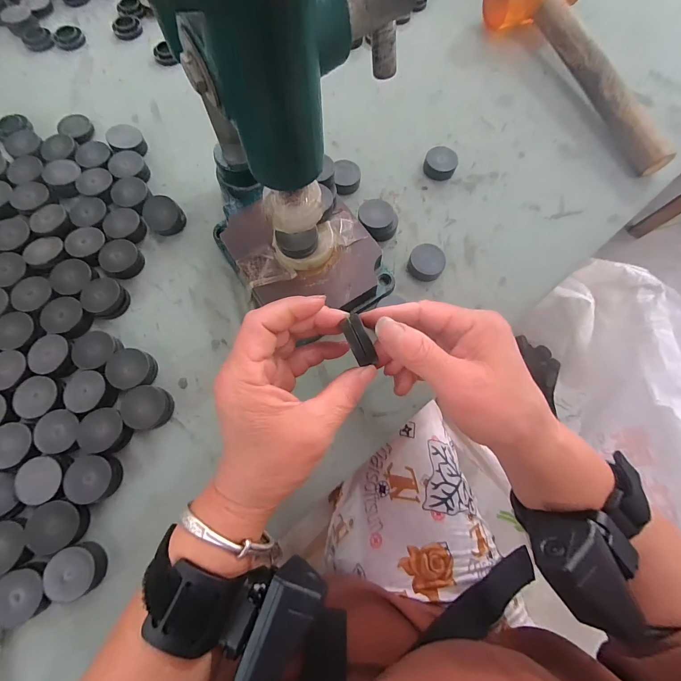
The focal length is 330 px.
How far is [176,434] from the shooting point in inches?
10.58

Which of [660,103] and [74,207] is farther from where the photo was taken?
[660,103]

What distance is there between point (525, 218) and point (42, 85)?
554 mm

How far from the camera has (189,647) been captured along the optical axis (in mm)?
164

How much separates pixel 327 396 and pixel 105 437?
18.6 centimetres

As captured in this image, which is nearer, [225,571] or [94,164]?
[225,571]

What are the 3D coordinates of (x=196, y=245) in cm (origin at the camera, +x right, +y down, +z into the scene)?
(-13.9, -9.1, 32.0)

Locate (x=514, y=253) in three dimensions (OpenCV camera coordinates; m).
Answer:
(0.171, -0.085, 0.327)

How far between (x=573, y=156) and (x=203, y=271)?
418 mm

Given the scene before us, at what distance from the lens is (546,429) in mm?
181

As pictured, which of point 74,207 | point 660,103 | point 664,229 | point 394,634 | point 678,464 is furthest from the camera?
point 664,229

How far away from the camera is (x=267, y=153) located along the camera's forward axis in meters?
0.179

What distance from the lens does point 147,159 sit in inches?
13.79

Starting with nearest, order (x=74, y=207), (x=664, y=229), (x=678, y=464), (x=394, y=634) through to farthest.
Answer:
(x=394, y=634) → (x=74, y=207) → (x=678, y=464) → (x=664, y=229)

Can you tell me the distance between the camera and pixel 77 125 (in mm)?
349

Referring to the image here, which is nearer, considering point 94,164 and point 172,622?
point 172,622

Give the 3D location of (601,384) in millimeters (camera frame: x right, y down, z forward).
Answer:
(359, 61, 458)

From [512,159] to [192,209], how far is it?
34.3 cm

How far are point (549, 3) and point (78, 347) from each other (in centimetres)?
61.4

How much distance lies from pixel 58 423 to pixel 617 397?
0.601 metres

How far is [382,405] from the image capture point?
0.278m

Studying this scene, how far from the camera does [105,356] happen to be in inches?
10.62

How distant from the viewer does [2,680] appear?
21.6 cm
